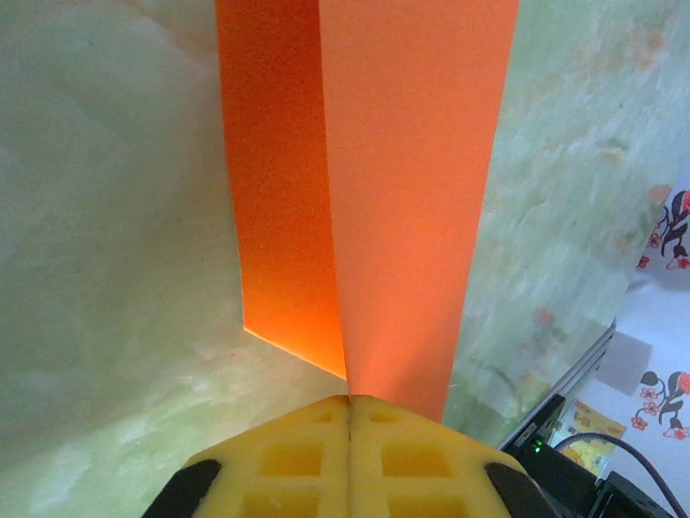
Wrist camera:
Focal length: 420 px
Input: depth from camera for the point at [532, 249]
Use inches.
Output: 9.0 in
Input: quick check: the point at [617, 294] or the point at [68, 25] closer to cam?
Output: The point at [68, 25]
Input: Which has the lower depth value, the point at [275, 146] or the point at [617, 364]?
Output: The point at [275, 146]
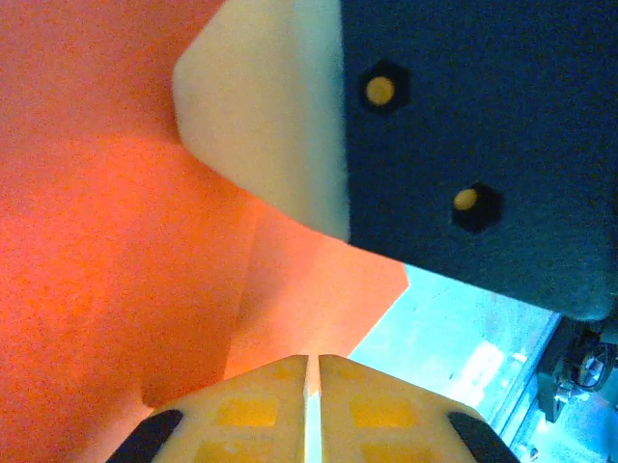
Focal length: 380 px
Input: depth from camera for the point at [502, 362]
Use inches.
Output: 8.5 in
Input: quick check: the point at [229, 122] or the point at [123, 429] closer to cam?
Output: The point at [229, 122]
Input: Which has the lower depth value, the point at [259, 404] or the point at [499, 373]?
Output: The point at [259, 404]
